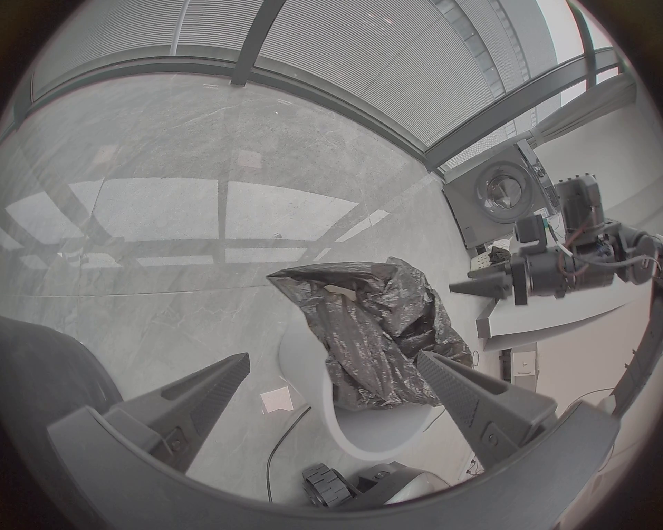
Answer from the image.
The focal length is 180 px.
<question>whats closer to the camera point (387,379) or point (436,116)</question>
<answer>Point (387,379).</answer>
<question>Pick the farther one: point (363,205) or point (332,377).</question>
<answer>Point (363,205).</answer>
<question>From where this photo was taken, how far away is point (210,192)?</question>
<answer>Approx. 14.0in.</answer>
